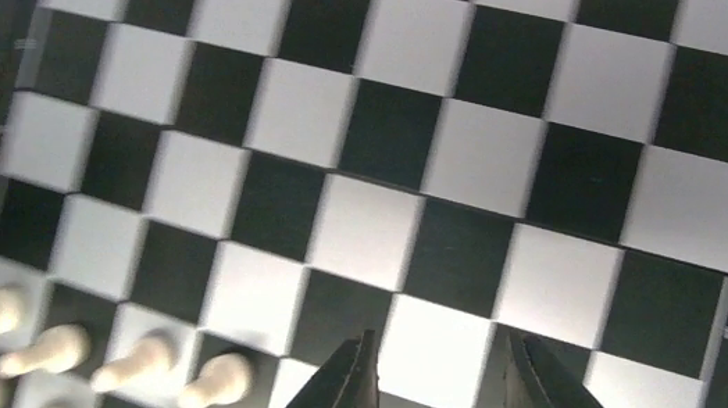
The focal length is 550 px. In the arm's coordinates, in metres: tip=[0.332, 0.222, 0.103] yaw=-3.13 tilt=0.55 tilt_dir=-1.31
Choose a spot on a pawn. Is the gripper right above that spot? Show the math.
Pawn: pixel (225, 376)
Spot straight below the gripper: (474, 301)
Gap right in the image ≈ -0.079 m
Gap up in the image ≈ -0.025 m
Image right, in the arm's axes = (cos(yaw), sin(yaw)) = (cos(-3.13), sin(-3.13)) = (-1.000, -0.012)
Image up, in the arm's axes = (-sin(yaw), cos(yaw)) = (0.012, -1.000)
Move = gap right · image right + gap up · image up = -0.079 · (-1.000, -0.012) + (-0.025) · (0.012, -1.000) = (0.079, 0.026) m
New position = tip + move = (0.332, 0.222) + (0.079, 0.026) = (0.411, 0.248) m
Length of the move = √(0.079² + 0.026²) = 0.083 m
Lined up (within 0.02 m)? 0.083 ≥ 0.02, so no
